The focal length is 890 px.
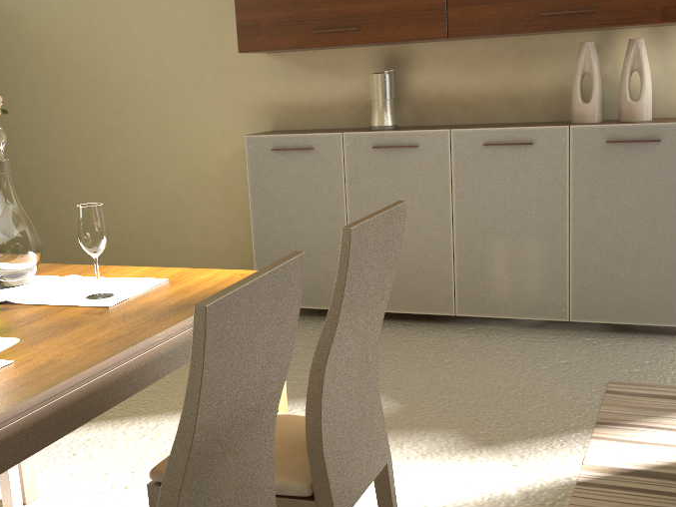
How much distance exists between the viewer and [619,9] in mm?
4035

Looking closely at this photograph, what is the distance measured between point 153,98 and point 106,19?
1.85 ft

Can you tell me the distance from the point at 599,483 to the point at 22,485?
1.84 m

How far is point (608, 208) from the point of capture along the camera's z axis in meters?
4.22

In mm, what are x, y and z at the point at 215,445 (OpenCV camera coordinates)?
(-179, 280, 1286)

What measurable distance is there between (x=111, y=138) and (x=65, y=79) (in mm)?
485

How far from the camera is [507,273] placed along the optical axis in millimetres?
4472

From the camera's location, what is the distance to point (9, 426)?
146 cm

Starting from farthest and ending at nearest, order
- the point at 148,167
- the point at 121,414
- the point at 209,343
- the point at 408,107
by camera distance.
the point at 148,167 → the point at 408,107 → the point at 121,414 → the point at 209,343

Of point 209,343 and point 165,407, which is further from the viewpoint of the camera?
point 165,407

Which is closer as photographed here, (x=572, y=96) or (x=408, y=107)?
(x=572, y=96)

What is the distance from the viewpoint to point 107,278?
2.41 meters

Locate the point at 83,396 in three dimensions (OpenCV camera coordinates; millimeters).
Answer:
(-473, 266, 1642)

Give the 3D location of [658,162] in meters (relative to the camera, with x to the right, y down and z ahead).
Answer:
(1.48, -0.42, 4.10)

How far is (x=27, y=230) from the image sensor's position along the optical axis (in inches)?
92.6

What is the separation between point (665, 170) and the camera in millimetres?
4100

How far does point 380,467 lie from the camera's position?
2.07 metres

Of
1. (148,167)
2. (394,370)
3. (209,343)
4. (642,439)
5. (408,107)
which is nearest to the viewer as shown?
(209,343)

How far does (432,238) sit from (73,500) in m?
2.35

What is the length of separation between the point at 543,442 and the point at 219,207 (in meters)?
2.87

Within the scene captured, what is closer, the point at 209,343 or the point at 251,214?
the point at 209,343

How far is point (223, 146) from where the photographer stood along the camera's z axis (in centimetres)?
531

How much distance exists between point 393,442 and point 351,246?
5.43 ft
